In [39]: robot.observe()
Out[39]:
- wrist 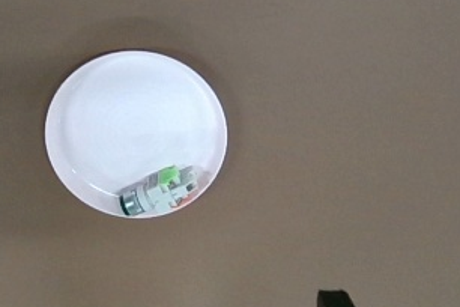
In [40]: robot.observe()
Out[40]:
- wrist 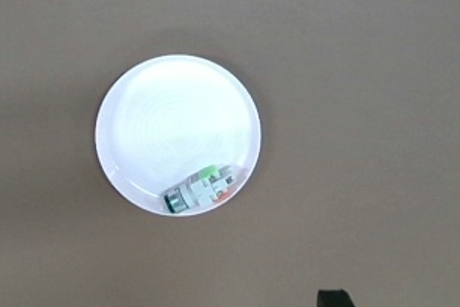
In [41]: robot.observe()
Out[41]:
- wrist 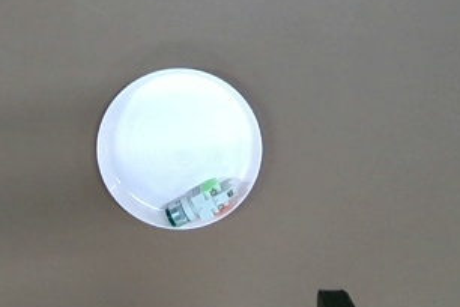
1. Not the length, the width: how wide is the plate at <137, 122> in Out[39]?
18.5 centimetres
